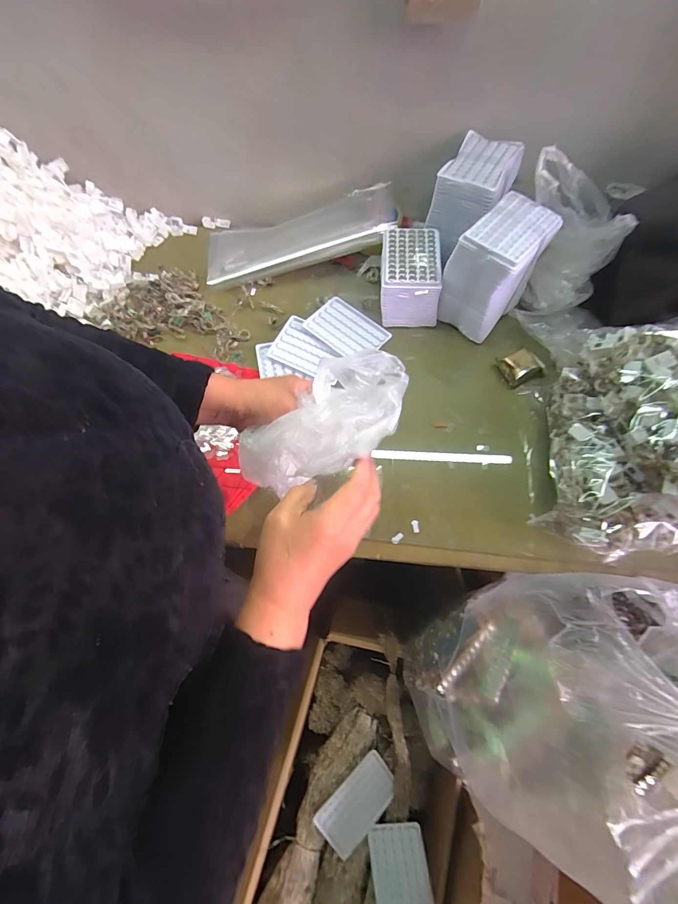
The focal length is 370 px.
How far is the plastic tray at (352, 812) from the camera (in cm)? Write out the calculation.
Edge pixels: (389, 769), (326, 840)
Actual size ≈ 15.5 cm
Apparent size = √((389 − 326)² + (840 − 769)²) = 95 px
Depth = focal length × actual size ÷ apparent size = 370 × 15.5 ÷ 95 = 60.4 cm
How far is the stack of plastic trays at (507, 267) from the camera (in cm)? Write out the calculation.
Edge pixels: (530, 199), (455, 327)
Actual size ≈ 23.3 cm
Apparent size = √((530 − 455)² + (327 − 199)²) = 148 px
Depth = focal length × actual size ÷ apparent size = 370 × 23.3 ÷ 148 = 58.2 cm
